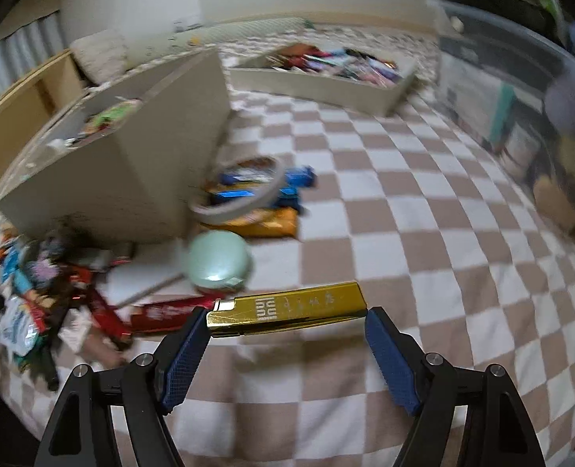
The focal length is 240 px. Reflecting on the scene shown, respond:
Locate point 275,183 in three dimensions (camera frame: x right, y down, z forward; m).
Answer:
(-0.009, -0.037, 0.178)

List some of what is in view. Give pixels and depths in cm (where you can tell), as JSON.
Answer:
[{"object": "white ring", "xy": [240, 196]}, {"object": "grey box", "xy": [130, 172], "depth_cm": 13.2}, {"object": "gold lighter", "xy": [287, 310], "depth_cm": 10.9}, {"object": "mint round case", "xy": [220, 261], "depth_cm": 16.6}]

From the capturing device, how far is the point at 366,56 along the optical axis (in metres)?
0.425

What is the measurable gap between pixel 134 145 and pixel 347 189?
0.175 meters

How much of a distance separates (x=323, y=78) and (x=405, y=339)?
0.351 m

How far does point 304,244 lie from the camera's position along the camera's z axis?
0.180m

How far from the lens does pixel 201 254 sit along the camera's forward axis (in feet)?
0.564

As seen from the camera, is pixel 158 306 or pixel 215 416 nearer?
pixel 215 416

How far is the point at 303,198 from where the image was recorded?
0.210 m

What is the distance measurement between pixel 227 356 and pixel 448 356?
5.58 inches

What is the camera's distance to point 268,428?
105 mm

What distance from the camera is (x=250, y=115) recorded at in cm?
32.8

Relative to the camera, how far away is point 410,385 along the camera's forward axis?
5.8 cm

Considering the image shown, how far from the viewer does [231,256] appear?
16.7 centimetres

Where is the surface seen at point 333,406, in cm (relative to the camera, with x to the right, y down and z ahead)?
(2.6, 9.7, 11.0)

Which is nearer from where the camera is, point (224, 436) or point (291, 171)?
point (224, 436)

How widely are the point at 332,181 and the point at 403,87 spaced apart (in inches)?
10.68

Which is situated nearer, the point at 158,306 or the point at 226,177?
the point at 158,306
